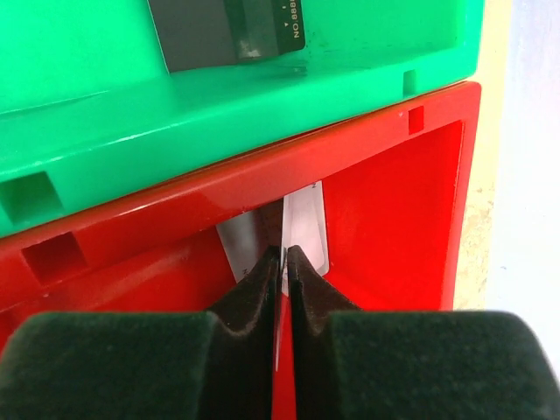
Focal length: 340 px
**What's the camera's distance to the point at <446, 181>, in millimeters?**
121 mm.

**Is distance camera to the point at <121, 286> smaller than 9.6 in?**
Yes.

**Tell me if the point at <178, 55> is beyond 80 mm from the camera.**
Yes.

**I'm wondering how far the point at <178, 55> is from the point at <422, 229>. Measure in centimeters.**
11.3 cm.

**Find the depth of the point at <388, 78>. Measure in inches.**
3.4 in.

